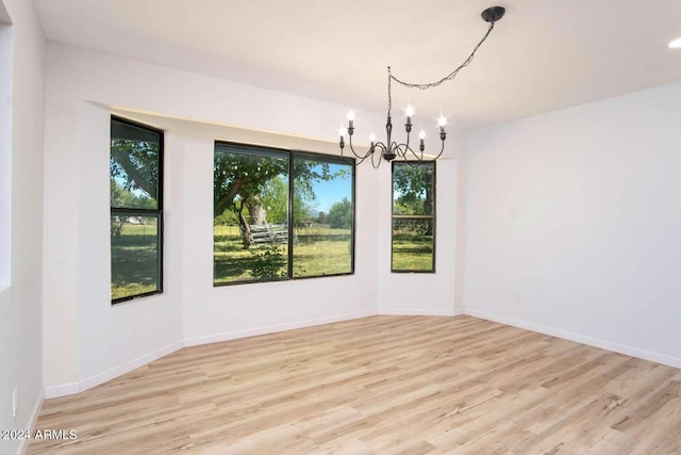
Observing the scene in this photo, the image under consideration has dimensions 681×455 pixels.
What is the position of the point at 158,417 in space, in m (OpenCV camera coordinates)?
(-1.25, 1.30, 2.48)

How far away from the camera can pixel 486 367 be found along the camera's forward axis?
135 inches

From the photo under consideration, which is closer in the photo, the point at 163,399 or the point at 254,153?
the point at 163,399

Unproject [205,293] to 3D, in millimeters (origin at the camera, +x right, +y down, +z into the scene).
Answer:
(-1488, 729, 3992)

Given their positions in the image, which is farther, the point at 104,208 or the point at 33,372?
the point at 104,208

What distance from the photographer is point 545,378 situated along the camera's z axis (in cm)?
318

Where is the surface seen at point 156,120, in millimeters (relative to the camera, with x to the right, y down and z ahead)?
(-1776, -1030, 3494)

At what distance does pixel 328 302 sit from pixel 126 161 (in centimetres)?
286

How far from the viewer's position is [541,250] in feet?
14.9

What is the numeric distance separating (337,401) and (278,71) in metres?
2.87

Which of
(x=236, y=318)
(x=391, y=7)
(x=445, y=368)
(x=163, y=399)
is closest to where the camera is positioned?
(x=391, y=7)

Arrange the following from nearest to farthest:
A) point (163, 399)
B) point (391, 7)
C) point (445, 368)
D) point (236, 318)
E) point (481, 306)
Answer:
point (391, 7) → point (163, 399) → point (445, 368) → point (236, 318) → point (481, 306)

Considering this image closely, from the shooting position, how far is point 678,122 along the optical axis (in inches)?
137

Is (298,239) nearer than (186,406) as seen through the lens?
No

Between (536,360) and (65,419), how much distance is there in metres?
3.99

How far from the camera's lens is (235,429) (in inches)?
92.0

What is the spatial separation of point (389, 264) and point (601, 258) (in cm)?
254

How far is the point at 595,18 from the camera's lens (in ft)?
7.91

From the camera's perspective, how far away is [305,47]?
2875 millimetres

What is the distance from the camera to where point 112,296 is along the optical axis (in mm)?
3182

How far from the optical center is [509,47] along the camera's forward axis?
2.81m

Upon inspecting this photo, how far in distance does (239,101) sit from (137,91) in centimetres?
90

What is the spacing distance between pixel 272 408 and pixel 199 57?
2867 millimetres
